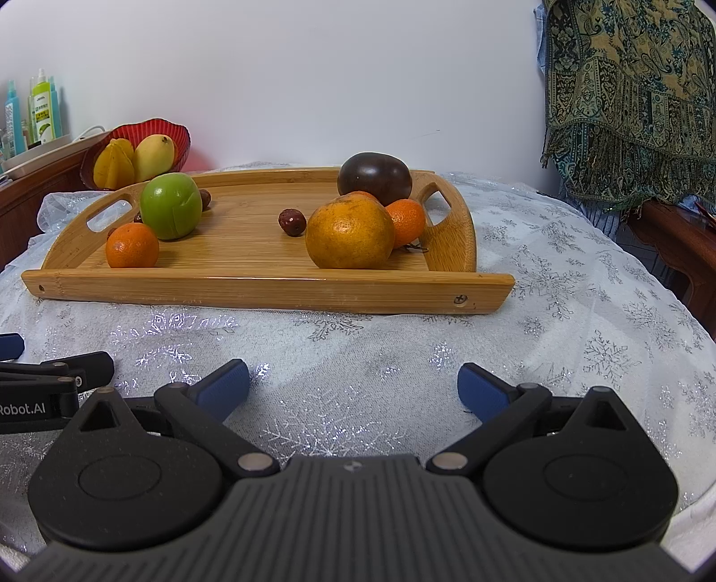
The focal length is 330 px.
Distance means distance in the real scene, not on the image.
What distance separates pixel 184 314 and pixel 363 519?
17.7 centimetres

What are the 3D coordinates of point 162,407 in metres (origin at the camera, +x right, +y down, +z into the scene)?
(-0.049, 0.031, 0.070)

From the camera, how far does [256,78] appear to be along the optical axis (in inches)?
21.22

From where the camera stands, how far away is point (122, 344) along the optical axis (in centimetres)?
16.4

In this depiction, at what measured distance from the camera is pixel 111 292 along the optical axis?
0.184m

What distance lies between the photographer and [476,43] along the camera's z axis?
0.488 metres

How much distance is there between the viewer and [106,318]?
0.180 m

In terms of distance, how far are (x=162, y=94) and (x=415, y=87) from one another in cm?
52.7

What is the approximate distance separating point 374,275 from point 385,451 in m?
0.090

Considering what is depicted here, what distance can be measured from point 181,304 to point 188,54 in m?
0.619

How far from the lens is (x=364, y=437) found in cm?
13.0

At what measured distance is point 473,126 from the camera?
23.04 inches

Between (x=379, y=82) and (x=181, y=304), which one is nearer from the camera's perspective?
(x=181, y=304)

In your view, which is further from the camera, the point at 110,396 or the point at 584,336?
the point at 584,336

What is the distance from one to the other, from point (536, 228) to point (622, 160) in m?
0.397

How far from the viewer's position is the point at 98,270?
0.590 ft

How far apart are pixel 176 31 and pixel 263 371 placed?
72.2 centimetres

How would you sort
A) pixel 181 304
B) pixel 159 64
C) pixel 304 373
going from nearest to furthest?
1. pixel 304 373
2. pixel 181 304
3. pixel 159 64

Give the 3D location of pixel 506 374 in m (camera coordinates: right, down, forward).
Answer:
(0.077, 0.045, 0.154)

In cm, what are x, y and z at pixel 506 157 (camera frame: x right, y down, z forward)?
(32.1, -27.2, 61.5)

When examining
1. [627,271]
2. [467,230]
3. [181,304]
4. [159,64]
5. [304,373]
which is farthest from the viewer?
[159,64]

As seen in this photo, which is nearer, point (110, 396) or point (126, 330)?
point (110, 396)

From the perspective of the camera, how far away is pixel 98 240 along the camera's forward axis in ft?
0.843
